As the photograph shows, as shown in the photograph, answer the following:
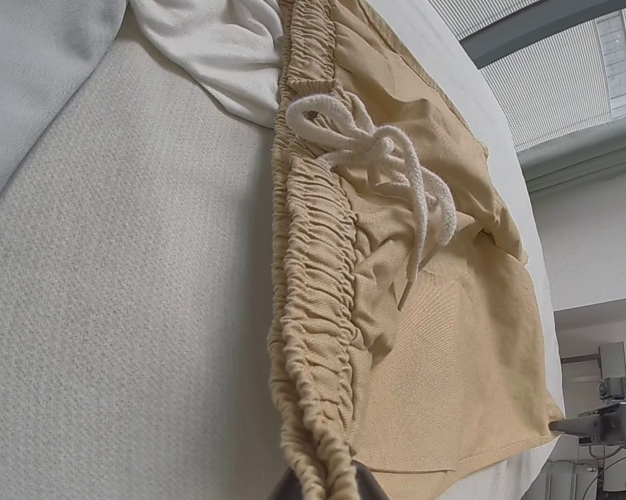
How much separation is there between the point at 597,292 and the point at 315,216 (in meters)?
2.015

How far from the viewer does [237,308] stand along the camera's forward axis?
0.374ft

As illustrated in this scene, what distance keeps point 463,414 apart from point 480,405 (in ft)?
0.144

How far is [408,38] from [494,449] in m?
0.541

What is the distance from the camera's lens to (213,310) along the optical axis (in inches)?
4.20

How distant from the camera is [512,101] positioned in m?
1.322

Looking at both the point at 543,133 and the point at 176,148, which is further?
the point at 543,133

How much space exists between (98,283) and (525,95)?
180.8cm

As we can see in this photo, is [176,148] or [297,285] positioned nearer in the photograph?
[297,285]

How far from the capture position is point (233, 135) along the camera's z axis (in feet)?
0.469

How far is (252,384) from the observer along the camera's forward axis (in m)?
0.105

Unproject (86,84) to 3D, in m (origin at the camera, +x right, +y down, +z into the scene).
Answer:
(-0.087, -0.068, 0.098)

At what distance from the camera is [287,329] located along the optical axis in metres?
0.083

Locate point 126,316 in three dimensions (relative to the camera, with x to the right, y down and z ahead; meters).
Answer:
(-0.058, 0.019, 0.084)

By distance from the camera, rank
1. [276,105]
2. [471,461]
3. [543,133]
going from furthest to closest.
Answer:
[543,133], [471,461], [276,105]

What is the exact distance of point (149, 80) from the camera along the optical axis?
117 millimetres

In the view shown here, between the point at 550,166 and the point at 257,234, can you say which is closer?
the point at 257,234

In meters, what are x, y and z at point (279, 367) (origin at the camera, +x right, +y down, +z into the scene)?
(-0.009, 0.032, 0.081)

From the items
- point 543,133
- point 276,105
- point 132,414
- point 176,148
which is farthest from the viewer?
point 543,133

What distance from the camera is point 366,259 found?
123mm

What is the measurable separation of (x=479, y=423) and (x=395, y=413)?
14.1 centimetres

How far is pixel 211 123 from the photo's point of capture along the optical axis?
0.135 m

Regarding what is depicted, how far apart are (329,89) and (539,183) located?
1980 millimetres
